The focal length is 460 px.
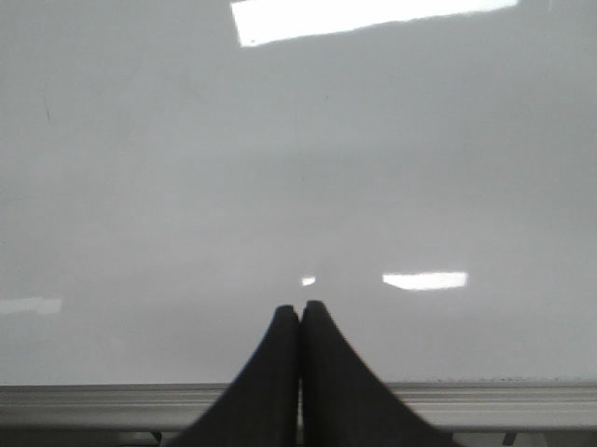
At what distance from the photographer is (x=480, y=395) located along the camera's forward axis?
0.201 meters

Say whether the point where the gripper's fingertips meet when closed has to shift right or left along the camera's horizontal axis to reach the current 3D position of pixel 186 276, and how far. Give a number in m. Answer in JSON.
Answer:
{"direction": "left", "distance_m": 0.058}

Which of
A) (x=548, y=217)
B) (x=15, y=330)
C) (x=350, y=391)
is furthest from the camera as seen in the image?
(x=15, y=330)

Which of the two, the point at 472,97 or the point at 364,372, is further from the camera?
the point at 472,97

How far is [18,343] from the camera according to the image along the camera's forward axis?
8.98 inches

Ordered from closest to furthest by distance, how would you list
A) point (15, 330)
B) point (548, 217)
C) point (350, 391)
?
point (350, 391)
point (548, 217)
point (15, 330)

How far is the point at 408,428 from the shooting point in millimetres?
64

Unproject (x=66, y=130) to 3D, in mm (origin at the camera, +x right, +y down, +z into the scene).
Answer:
(-116, -41, 227)

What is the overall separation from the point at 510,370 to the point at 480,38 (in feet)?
0.495

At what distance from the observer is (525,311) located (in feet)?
0.683

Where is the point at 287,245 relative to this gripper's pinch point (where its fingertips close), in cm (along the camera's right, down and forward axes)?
(-0.8, -1.7, 10.3)

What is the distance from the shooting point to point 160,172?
0.225 m

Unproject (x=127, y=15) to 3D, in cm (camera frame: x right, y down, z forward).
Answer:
(-8.6, -9.7, 22.6)

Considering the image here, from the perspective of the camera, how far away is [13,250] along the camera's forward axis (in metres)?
0.230

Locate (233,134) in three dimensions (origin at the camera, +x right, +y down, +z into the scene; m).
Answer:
(-0.033, -0.039, 0.222)

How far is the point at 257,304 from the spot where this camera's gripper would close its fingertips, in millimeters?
107

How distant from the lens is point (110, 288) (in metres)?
0.227

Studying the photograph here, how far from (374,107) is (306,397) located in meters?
0.154

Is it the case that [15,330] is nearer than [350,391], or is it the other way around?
[350,391]

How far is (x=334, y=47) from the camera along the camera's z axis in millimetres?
218

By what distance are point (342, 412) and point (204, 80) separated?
18.9cm

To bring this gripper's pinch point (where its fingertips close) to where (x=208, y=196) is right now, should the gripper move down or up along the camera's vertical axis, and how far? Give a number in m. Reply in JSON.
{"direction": "up", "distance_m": 0.040}

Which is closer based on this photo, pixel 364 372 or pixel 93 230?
pixel 364 372

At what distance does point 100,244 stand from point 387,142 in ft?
0.489

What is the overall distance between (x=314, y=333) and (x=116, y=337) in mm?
165

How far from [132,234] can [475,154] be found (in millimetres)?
169

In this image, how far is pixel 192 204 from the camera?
0.225 meters
